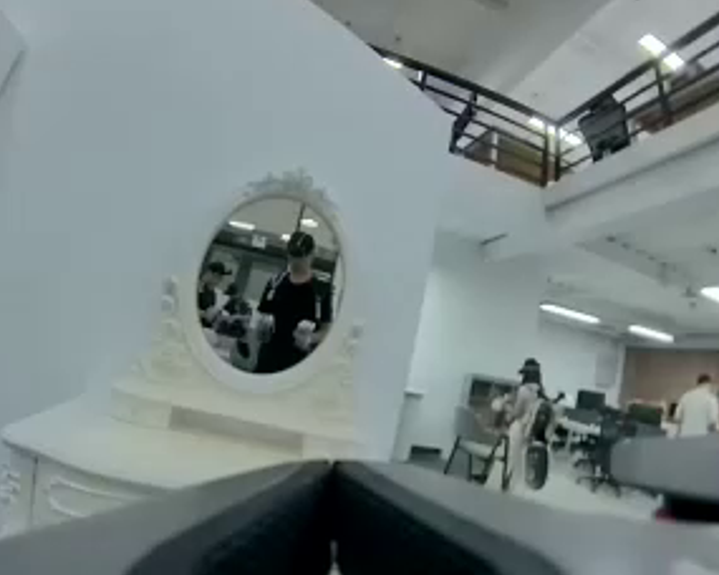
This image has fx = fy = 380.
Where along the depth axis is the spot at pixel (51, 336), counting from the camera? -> roughly 0.906 m
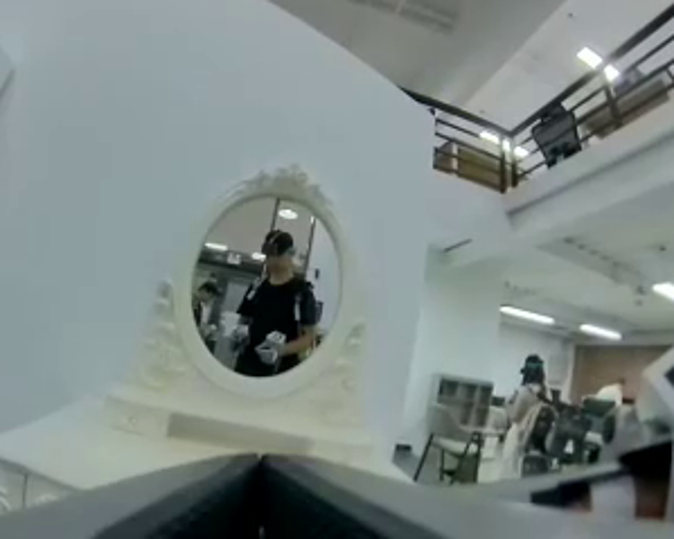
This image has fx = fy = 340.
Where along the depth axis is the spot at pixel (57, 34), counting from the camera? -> roughly 0.888 m
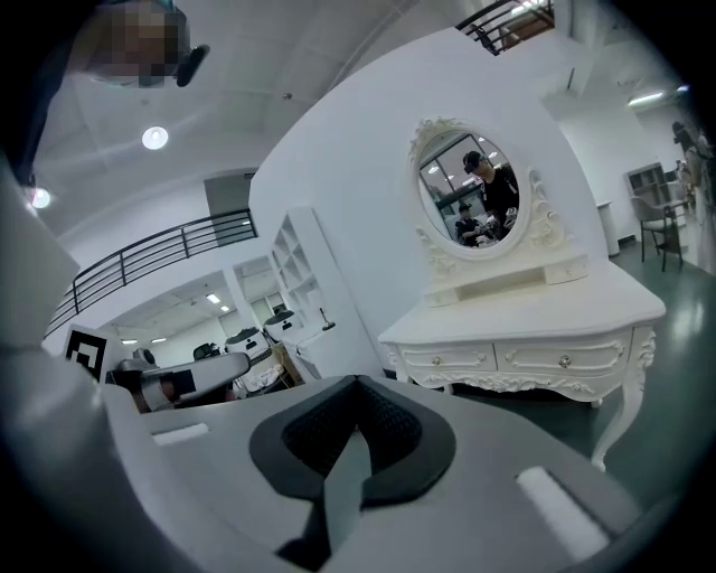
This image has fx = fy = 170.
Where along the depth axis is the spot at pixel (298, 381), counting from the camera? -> roughly 2.096 m
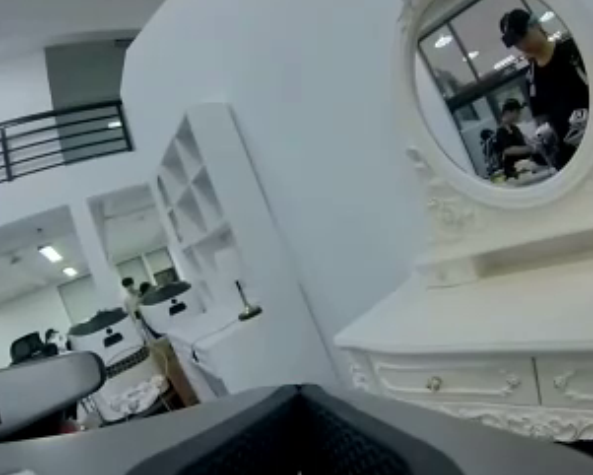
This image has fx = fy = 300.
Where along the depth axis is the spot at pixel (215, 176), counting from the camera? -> roughly 1.390 m
